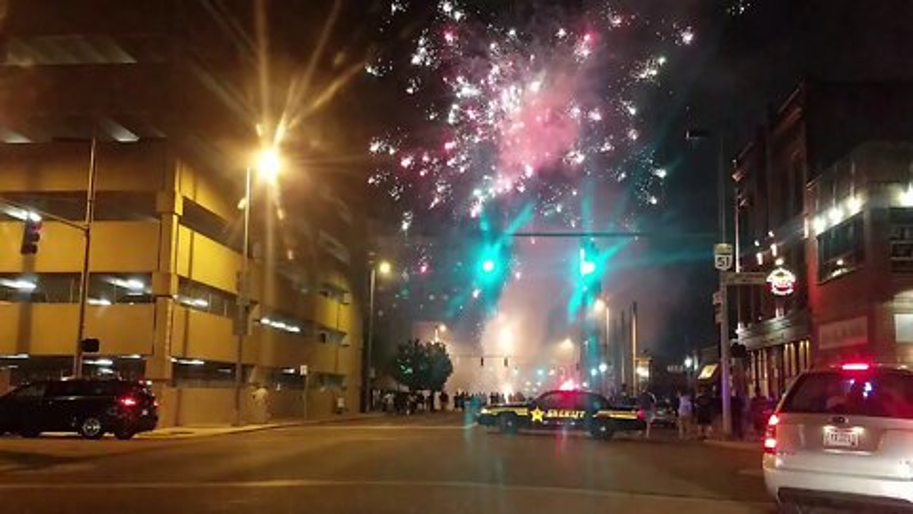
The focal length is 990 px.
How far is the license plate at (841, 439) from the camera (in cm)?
959.4
